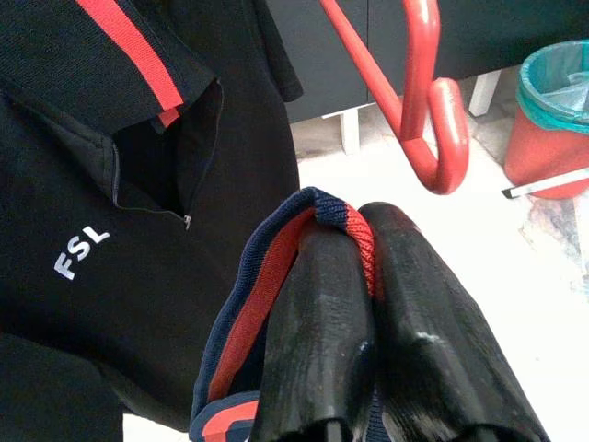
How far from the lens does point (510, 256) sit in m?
0.819

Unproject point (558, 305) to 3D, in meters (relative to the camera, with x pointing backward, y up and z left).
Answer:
(-0.746, -0.178, -0.525)

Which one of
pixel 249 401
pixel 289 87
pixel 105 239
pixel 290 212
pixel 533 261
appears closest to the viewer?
pixel 290 212

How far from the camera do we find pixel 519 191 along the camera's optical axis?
33.79 inches

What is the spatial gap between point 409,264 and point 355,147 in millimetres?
1018

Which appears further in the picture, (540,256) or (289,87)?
(540,256)

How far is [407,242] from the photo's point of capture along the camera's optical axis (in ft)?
0.232

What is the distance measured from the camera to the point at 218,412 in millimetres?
119

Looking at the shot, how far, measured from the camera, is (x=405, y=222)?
0.261 ft

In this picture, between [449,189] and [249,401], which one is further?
[249,401]

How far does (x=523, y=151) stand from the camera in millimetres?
843

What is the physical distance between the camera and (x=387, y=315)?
0.200 ft

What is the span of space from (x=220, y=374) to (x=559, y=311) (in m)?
0.836

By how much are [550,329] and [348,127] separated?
632mm

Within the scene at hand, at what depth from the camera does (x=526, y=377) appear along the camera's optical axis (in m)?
0.679

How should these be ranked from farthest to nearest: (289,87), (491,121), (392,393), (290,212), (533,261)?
(491,121)
(533,261)
(289,87)
(290,212)
(392,393)

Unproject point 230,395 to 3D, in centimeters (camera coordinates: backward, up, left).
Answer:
(-12.4, -5.9, 2.1)

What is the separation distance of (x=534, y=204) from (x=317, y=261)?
3.257 feet

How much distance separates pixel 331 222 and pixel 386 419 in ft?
0.120

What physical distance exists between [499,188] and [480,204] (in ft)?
0.235

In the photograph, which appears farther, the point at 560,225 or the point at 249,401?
the point at 560,225

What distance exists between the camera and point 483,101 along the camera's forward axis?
3.424ft

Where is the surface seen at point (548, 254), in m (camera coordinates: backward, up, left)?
(-0.810, -0.084, -0.549)
